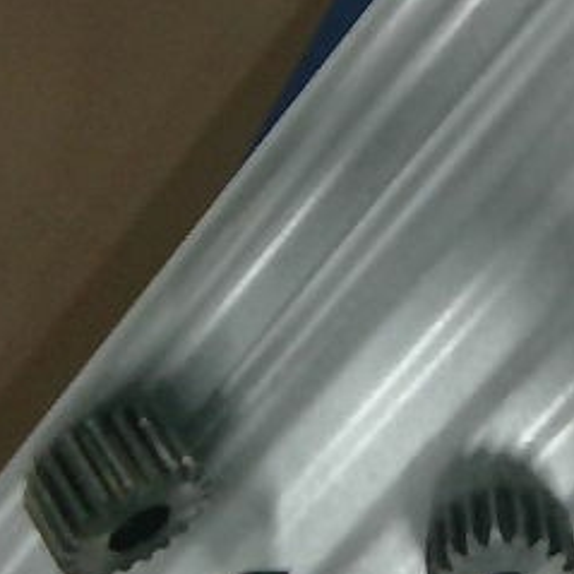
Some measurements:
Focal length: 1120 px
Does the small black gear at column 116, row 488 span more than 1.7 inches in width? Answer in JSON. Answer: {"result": false}
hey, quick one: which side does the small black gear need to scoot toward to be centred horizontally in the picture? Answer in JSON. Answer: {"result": "right"}
